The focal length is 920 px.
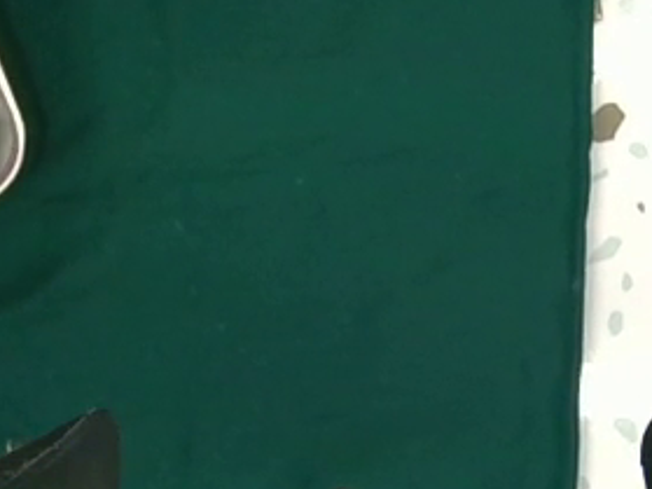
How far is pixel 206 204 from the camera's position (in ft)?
1.42

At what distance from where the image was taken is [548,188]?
417 mm

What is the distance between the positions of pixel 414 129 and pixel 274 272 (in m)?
0.09

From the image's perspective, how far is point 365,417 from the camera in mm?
438

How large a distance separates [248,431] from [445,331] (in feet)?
0.35

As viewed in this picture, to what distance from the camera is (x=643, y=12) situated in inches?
16.06

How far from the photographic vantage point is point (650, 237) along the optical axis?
420mm

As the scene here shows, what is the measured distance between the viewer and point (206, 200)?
0.43 meters

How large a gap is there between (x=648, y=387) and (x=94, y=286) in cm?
26.8

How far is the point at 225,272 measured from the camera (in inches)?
17.13

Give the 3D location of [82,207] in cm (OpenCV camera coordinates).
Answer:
(-11.2, -1.7, 43.7)

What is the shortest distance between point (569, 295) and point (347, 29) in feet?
0.52

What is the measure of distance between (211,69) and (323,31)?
2.09 inches

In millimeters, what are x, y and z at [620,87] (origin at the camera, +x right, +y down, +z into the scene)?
(133, -70, 413)

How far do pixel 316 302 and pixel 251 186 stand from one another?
0.06m

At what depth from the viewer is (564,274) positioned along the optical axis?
1.384 feet

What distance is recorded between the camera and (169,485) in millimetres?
450

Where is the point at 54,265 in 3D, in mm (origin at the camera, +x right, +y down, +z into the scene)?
(-127, 10, 441)
